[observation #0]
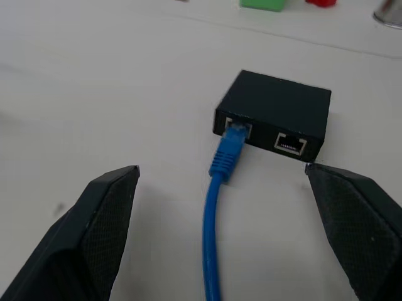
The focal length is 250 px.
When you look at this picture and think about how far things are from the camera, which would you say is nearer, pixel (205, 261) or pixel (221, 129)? pixel (205, 261)
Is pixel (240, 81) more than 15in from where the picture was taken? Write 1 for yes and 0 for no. 0
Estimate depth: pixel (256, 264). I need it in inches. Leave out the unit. 3.8
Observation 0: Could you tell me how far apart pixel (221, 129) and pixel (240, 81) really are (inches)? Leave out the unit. 1.4
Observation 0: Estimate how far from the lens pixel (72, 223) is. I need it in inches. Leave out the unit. 2.4
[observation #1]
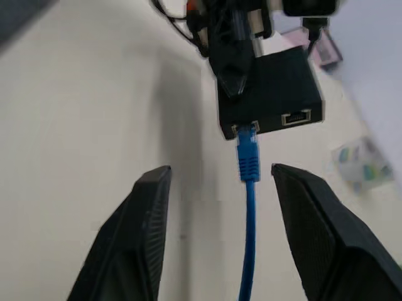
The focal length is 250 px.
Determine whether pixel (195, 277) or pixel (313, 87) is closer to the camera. pixel (313, 87)
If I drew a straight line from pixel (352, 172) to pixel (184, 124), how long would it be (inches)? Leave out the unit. 12.4
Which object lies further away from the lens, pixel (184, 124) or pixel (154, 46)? pixel (154, 46)
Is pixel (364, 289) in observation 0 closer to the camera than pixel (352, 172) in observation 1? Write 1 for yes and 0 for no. 1
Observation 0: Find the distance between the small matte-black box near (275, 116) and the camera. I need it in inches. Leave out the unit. 5.2
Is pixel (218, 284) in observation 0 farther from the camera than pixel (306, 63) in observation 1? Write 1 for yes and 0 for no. 0
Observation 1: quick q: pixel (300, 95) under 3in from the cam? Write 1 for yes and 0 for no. 0
